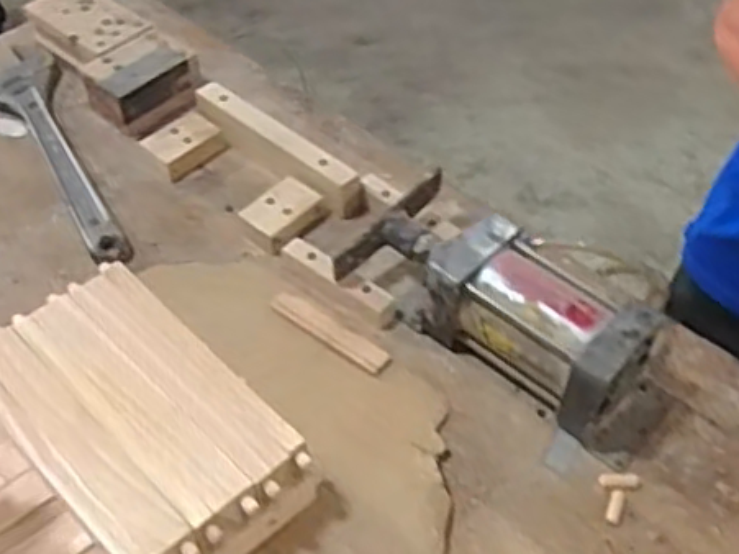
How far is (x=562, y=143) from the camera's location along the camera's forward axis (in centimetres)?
227.6

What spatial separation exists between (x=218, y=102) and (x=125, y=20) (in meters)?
0.168

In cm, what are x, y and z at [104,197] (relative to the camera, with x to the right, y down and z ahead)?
(-27.8, -8.3, 97.3)

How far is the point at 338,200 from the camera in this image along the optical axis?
94.7cm

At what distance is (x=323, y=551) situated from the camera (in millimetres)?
712

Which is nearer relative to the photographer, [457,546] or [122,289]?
[457,546]

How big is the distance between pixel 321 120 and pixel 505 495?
1.686 feet

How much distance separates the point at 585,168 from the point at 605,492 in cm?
154.5

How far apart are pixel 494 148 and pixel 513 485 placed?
1.591 metres

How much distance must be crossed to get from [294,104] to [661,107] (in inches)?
59.45

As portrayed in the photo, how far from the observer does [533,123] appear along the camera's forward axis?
7.617 ft

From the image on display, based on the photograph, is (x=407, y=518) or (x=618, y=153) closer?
(x=407, y=518)

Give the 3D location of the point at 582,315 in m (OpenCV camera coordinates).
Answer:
(0.178, 0.032, 0.756)

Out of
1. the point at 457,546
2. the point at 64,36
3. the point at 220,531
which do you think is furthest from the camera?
the point at 64,36

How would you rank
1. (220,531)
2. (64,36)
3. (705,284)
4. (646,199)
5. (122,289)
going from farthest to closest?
(646,199)
(64,36)
(705,284)
(122,289)
(220,531)

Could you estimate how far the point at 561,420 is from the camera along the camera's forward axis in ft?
2.535

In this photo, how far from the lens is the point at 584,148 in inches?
89.04

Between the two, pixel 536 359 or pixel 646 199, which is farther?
pixel 646 199

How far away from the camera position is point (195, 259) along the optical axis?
91.6 cm

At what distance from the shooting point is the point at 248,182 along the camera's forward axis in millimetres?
1020

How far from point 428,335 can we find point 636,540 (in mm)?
257

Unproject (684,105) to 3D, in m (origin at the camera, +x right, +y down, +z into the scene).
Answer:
(0.803, -0.437, 2.306)

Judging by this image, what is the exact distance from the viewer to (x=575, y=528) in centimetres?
74.1
